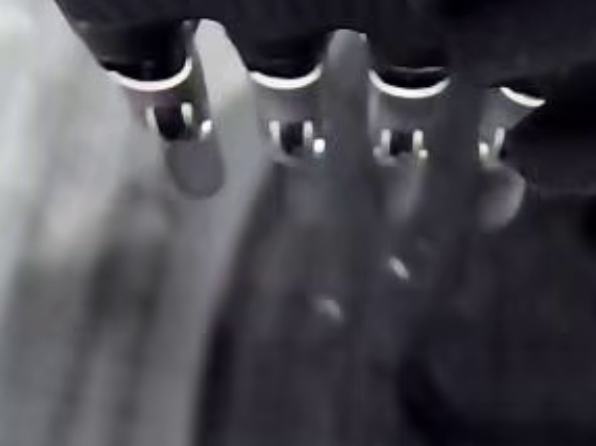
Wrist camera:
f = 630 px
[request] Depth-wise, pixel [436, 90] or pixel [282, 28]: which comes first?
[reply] Pixel [282, 28], I think.
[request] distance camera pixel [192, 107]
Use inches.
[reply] I'd say 5.9 inches.
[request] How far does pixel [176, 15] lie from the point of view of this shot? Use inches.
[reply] Estimated at 3.8 inches.
